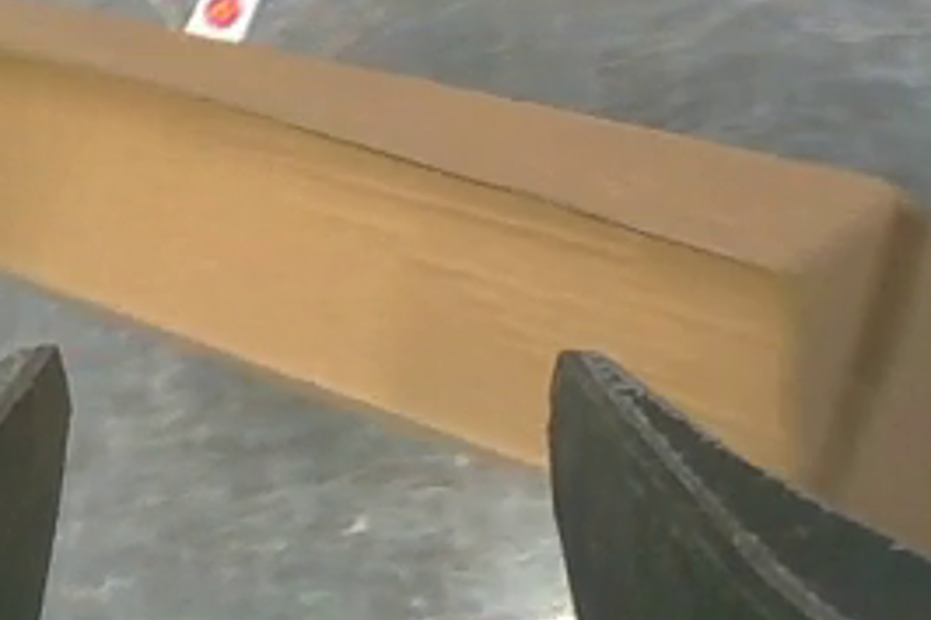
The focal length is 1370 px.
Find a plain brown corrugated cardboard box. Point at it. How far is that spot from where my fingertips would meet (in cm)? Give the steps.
Where the fingertips would meet: pixel (305, 380), depth ≈ 14.9 cm
Plain brown corrugated cardboard box: pixel (393, 239), depth ≈ 27.5 cm
Forward = object depth - fingertip depth = 27.5 - 14.9 = 12.6 cm
Right of the fingertips ≈ 1.6 cm
Down from the fingertips ≈ -1.1 cm
Straight-line distance = √(forward² + right² + down²) = √(12.6² + 1.6² + (-1.1)²) = 12.7 cm
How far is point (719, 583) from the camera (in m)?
0.09
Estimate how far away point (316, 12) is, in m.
0.54
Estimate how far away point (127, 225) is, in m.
0.31
